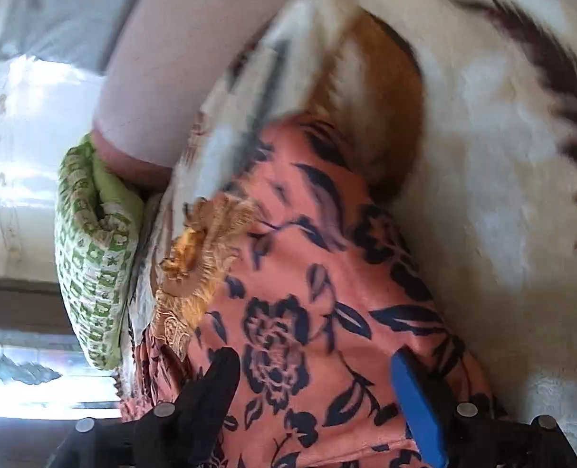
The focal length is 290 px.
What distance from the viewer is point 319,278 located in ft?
0.48

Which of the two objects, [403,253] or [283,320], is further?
[283,320]

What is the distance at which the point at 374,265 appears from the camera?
0.378 feet

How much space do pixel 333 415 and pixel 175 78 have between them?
45.7cm

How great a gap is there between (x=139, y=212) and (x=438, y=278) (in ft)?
1.74

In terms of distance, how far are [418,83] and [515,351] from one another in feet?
0.45

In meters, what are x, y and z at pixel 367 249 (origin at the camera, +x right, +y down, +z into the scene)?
(0.033, 0.006, 0.118)

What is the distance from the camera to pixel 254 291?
19.4 cm

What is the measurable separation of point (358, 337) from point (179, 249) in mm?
246

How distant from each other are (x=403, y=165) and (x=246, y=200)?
12.6 centimetres

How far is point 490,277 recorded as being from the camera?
92 millimetres

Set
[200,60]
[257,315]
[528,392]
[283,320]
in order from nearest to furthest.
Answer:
1. [528,392]
2. [283,320]
3. [257,315]
4. [200,60]

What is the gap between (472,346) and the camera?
0.09 meters

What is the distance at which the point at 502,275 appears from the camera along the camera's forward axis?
8.8 cm

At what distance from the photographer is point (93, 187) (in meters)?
0.52

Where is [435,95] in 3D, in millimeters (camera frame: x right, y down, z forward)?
(71, -73, 122)

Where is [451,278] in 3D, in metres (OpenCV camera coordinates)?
(0.067, 0.017, 0.107)

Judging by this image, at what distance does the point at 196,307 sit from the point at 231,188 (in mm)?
125

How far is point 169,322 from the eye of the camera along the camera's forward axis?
1.080 feet

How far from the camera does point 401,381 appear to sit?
9.0 centimetres

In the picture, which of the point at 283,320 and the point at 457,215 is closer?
the point at 457,215

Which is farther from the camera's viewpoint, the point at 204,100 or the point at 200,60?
the point at 204,100

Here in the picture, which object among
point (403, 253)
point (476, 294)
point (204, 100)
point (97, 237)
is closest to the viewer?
point (476, 294)
